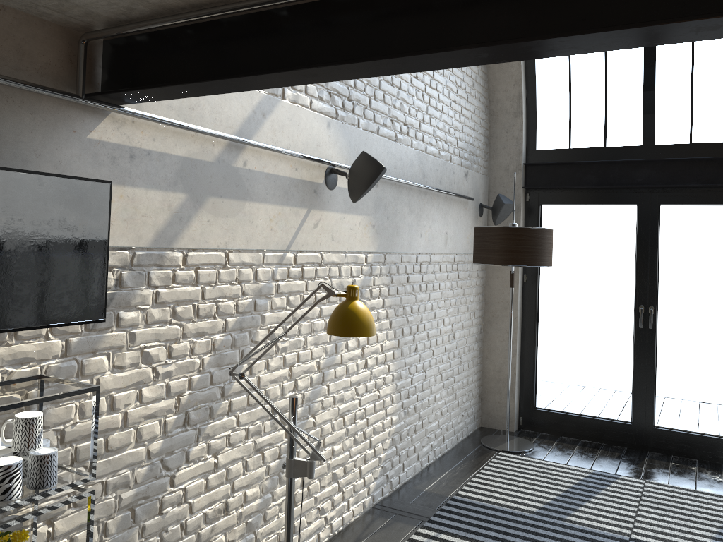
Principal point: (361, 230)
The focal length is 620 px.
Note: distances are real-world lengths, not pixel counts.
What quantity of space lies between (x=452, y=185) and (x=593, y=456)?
266cm

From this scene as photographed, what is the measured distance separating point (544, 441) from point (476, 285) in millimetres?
1572

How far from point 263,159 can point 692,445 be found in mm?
4703

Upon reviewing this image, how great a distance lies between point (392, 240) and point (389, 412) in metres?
1.22

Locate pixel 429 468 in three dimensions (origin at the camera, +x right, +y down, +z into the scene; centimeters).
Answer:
(55, 191, 502)

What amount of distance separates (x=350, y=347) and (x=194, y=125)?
1.86 metres

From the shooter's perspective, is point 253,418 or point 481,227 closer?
point 253,418

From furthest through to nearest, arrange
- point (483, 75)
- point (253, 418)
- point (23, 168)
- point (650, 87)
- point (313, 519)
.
point (483, 75) → point (650, 87) → point (313, 519) → point (253, 418) → point (23, 168)

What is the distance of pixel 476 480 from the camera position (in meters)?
4.75

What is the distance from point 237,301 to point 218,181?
58cm

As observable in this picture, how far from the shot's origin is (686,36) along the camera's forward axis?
139 cm

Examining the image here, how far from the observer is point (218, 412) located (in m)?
2.85

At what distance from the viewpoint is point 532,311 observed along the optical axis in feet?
20.3

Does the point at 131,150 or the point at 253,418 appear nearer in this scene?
the point at 131,150

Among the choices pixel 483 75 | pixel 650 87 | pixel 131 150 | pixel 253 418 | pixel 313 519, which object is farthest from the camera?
pixel 483 75

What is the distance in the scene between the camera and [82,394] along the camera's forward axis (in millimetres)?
2229

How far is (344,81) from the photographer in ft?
12.4

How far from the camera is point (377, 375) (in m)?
4.24

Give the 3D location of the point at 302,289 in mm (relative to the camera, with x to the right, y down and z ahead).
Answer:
(-324, 326, 3432)

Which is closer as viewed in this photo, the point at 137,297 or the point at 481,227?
the point at 137,297

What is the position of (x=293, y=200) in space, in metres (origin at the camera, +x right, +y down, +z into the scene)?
(-0.36, -0.16, 3.34)

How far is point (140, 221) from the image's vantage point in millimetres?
2439

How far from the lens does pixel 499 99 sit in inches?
245
